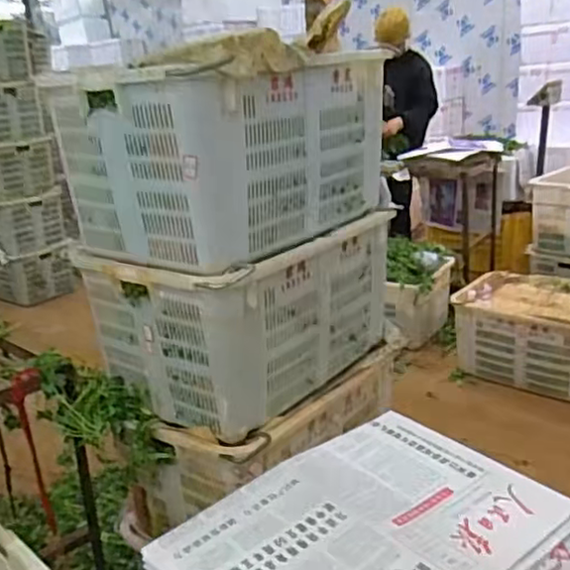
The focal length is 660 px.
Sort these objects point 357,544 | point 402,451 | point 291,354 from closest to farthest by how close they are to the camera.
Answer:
point 357,544
point 402,451
point 291,354

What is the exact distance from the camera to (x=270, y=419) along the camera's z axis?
133.6cm

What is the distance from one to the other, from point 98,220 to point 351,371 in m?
0.685

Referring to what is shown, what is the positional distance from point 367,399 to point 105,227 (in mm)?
767

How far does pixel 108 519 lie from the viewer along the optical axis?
6.671 feet

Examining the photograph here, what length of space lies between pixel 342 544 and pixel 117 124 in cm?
83.1

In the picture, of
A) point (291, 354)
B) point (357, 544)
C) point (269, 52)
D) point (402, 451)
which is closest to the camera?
point (357, 544)

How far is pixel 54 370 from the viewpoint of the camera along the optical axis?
58.41 inches

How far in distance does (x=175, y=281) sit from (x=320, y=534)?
0.628 metres

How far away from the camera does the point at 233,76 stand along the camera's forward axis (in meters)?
1.065

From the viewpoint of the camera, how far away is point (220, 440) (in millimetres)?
1257

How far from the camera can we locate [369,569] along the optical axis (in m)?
0.631

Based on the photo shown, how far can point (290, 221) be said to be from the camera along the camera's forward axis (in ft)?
4.335

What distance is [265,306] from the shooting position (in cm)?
126.7

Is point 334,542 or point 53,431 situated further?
point 53,431

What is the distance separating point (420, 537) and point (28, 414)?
106.1 centimetres

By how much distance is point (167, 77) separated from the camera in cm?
104.1

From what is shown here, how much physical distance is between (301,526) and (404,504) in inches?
4.70

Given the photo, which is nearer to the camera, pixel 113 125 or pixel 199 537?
pixel 199 537

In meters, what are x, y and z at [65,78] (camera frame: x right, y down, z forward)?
(-0.402, -0.378, 1.209)

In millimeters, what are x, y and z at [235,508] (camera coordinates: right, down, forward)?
(-55, 246, 723)

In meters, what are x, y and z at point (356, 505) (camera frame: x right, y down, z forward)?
(0.078, 0.240, 0.716)
